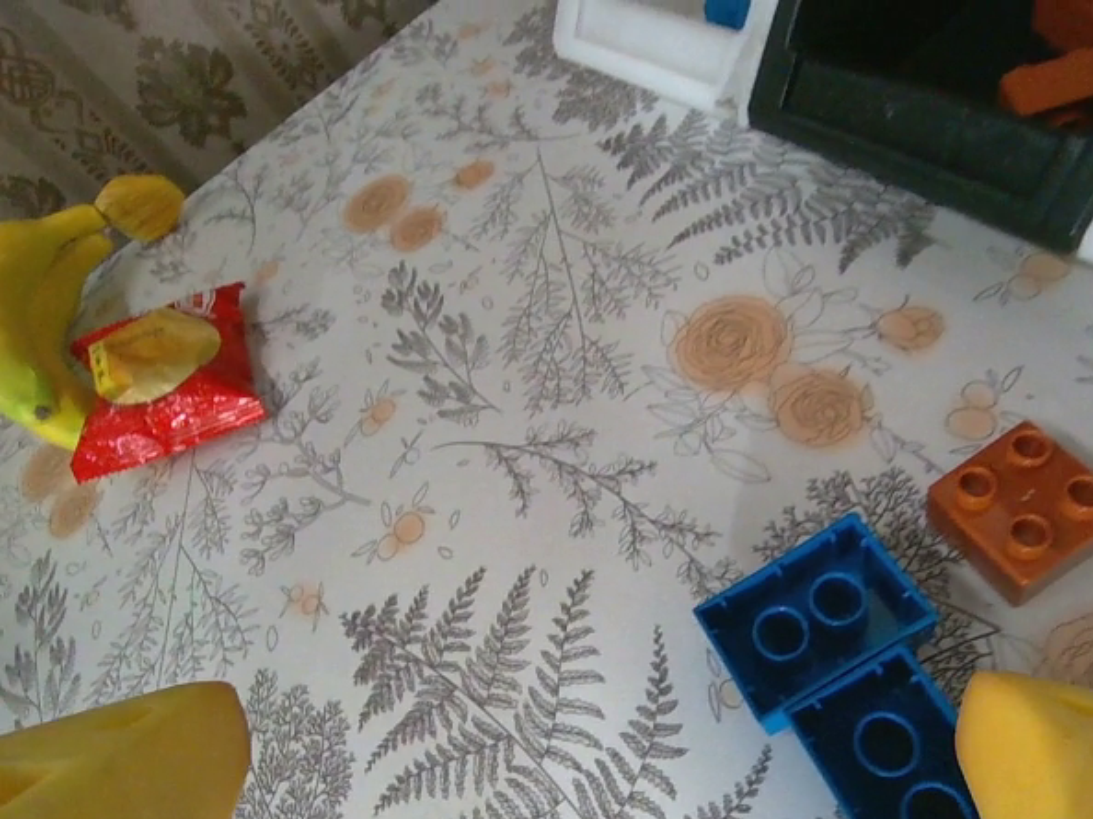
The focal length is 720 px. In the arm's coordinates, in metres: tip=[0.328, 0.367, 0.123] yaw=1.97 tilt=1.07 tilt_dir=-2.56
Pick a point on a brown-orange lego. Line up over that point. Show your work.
Brown-orange lego: pixel (1023, 510)
Spot straight below the gripper: (737, 813)
Error right in the image ≈ 0.078 m
Error up in the image ≈ 0.057 m
Image right, in the arm's axes = (cos(yaw), sin(yaw)) = (cos(1.97), sin(1.97)) = (-0.389, 0.921)
Image up, in the arm's axes = (-sin(yaw), cos(yaw)) = (-0.921, -0.389)
Move = error right * image right + error up * image up = 0.078 * (-0.389, 0.921) + 0.057 * (-0.921, -0.389) = (-0.083, 0.050) m
Target = tip + move = (0.328, 0.367) + (-0.083, 0.050) = (0.245, 0.417) m
Length of the move = sqrt((-0.083)^2 + 0.050^2) = 0.097 m
Lined up before moving (within 0.02 m)? 0.097 >= 0.02, so no
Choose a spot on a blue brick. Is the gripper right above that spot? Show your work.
Blue brick: pixel (836, 602)
Spot straight below the gripper: (737, 813)
Error right in the image ≈ 0.032 m
Error up in the image ≈ 0.043 m
Image right, in the arm's axes = (cos(yaw), sin(yaw)) = (cos(1.97), sin(1.97)) = (-0.389, 0.921)
Image up, in the arm's axes = (-sin(yaw), cos(yaw)) = (-0.921, -0.389)
Move = error right * image right + error up * image up = 0.032 * (-0.389, 0.921) + 0.043 * (-0.921, -0.389) = (-0.052, 0.013) m
Target = tip + move = (0.328, 0.367) + (-0.052, 0.013) = (0.276, 0.380) m
Length of the move = sqrt((-0.052)^2 + 0.013^2) = 0.054 m
Lined up (within 0.02 m)? 0.054 >= 0.02, so no
